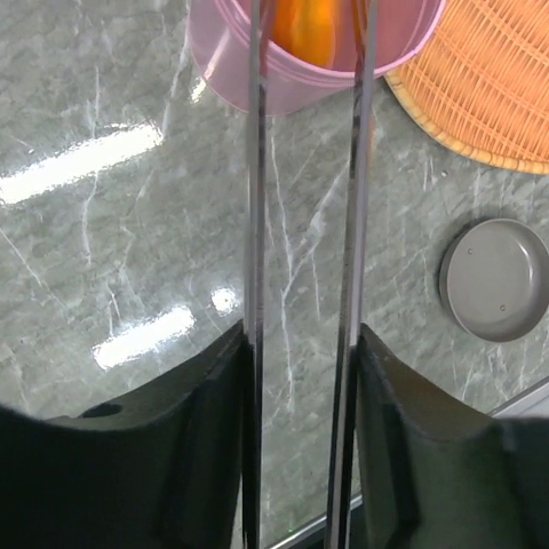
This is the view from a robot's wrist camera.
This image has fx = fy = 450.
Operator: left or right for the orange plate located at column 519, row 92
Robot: right
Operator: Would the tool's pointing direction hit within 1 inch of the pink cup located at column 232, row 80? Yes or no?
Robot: no
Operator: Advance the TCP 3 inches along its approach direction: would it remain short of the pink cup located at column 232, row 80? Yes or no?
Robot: yes
